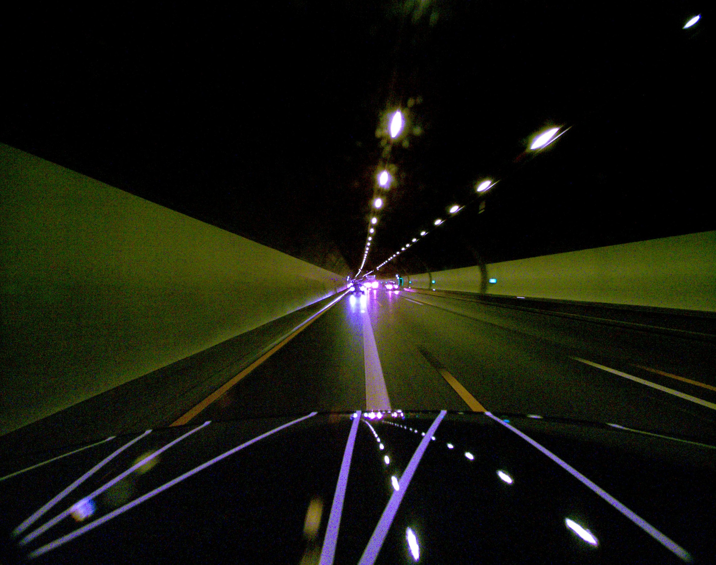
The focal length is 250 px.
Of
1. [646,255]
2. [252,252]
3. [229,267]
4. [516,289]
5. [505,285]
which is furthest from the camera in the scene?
[505,285]

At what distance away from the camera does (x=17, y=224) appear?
2819 mm

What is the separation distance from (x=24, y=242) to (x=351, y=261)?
47.2 meters

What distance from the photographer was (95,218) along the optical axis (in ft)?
11.9

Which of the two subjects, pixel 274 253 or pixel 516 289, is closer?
pixel 274 253

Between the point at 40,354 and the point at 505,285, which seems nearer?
the point at 40,354

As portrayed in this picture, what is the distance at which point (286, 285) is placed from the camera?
13012 millimetres

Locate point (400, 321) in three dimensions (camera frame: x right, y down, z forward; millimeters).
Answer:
(1757, 1554, 10880)

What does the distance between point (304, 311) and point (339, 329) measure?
5664 mm

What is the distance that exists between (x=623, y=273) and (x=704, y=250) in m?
3.14

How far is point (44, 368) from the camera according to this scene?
2.97 m

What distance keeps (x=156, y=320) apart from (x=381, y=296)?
81.2ft

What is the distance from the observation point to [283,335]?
790 cm

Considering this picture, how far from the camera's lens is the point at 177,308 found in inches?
207

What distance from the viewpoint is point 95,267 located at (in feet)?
12.1

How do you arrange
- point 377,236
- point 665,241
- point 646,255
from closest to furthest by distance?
1. point 665,241
2. point 646,255
3. point 377,236

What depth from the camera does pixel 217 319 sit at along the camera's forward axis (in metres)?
6.59

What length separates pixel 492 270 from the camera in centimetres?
2460

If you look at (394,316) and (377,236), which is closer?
(394,316)

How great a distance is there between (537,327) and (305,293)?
1283cm

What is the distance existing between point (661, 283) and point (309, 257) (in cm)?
1766

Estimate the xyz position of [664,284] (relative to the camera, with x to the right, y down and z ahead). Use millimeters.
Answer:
(12971, -22, 10678)

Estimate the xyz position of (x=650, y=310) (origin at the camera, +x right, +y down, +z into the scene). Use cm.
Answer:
(1274, 111, 1102)
